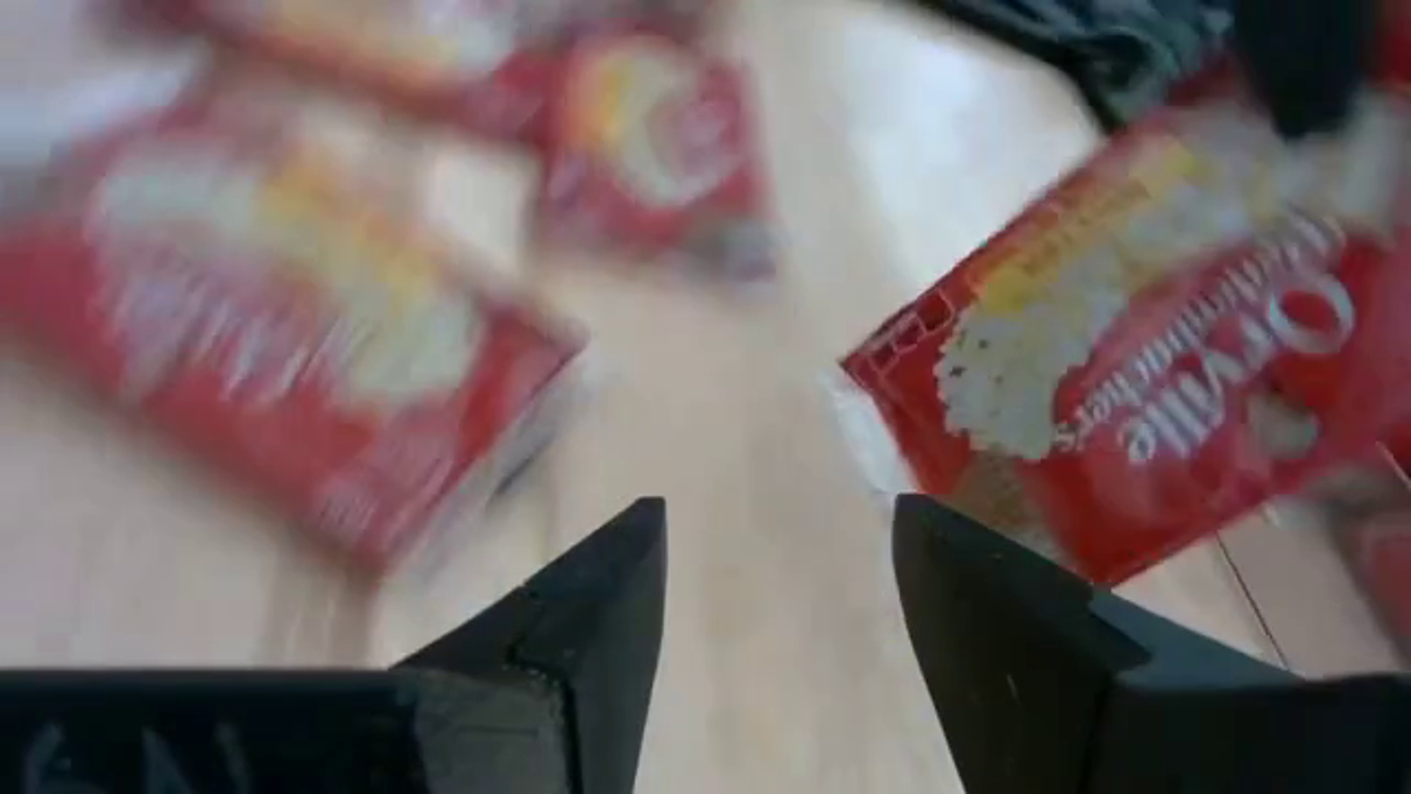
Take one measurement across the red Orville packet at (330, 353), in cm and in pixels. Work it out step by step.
Actual size ≈ 14.7 cm
Opposite edges: (65, 170), (506, 475)
Size in the image = √((506 - 65)² + (475 - 170)²) = 536 px
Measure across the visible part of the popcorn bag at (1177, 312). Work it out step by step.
Actual size ≈ 9.3 cm
Opposite edges: (1078, 170), (1299, 486)
Size in the image = √((1299 - 1078)² + (486 - 170)²) = 386 px
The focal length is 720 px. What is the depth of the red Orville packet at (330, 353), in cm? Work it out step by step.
Depth = focal length · actual size / size in the image = 720 · 14.7 / 536 = 19.7 cm
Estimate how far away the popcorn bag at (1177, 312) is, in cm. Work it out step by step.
Depth = focal length · actual size / size in the image = 720 · 9.3 / 386 = 17.3 cm
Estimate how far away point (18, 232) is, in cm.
17.9
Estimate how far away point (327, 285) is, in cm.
21.2
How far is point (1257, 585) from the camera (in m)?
0.377
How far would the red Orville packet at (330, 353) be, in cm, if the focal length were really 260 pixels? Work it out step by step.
Depth = focal length · actual size / size in the image = 260 · 14.7 / 536 = 7.1 cm
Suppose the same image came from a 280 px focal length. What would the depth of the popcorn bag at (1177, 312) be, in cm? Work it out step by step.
Depth = focal length · actual size / size in the image = 280 · 9.3 / 386 = 6.7 cm
